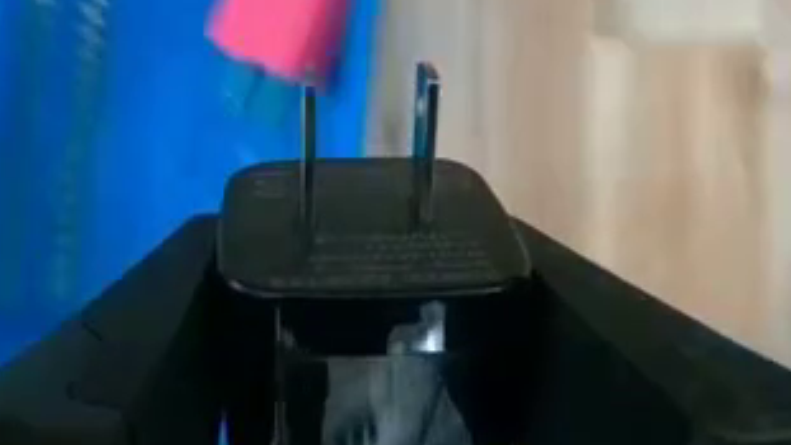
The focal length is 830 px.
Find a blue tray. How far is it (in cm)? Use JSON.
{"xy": [108, 136], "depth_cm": 27.4}
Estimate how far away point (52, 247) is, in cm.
26.3
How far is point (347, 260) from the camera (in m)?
0.078
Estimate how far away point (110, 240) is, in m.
0.269
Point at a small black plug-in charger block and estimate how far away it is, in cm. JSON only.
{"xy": [372, 258], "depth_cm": 7.9}
